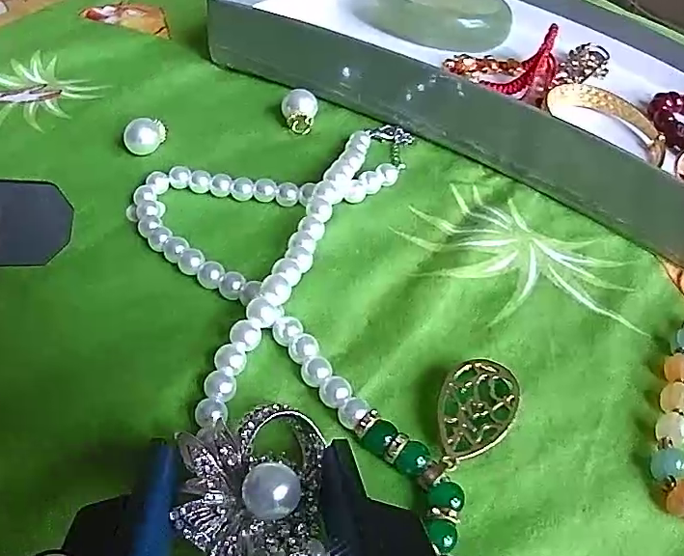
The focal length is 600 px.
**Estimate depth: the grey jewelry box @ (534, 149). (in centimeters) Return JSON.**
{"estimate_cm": 20.0}

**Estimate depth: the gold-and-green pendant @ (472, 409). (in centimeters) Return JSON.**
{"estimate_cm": 14.0}

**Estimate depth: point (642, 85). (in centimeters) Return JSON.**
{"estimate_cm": 29.2}

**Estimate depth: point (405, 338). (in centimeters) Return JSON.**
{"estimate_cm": 16.0}

